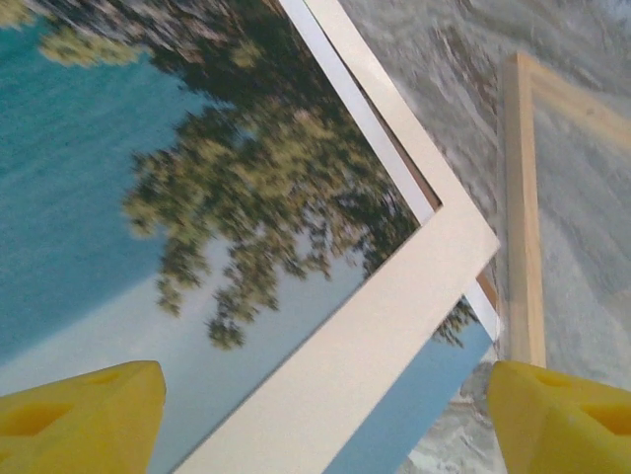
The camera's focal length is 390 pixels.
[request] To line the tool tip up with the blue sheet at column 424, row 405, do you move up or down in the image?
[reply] down
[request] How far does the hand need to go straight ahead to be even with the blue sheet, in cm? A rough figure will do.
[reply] 8 centimetres
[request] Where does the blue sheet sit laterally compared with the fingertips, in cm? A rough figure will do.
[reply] 6 centimetres to the right
